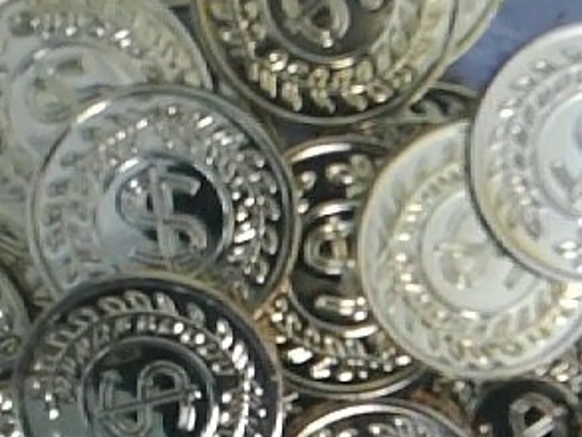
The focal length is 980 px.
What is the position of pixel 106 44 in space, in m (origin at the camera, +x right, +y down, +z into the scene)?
(-0.023, -0.022, 0.127)

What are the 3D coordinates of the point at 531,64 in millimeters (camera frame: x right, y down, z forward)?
(30, -19, 120)

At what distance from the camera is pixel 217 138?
125mm

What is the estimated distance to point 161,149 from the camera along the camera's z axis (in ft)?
0.413

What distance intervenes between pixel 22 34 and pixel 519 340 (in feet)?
0.243

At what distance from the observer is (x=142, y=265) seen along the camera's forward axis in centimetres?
12.7

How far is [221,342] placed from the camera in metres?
0.125

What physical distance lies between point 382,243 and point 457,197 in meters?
0.011

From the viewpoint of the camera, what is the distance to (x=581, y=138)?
4.74 inches

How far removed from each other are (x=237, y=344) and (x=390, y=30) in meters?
0.044

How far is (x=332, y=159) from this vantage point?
0.126 metres

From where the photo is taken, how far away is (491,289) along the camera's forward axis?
0.409 feet

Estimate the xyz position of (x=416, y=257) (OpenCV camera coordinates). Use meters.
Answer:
(0.016, 0.005, 0.125)

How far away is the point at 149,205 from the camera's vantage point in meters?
0.126

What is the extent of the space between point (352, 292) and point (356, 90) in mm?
26

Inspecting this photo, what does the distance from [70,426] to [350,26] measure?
0.205 ft

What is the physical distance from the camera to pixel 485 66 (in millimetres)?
125

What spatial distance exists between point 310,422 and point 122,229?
35 millimetres
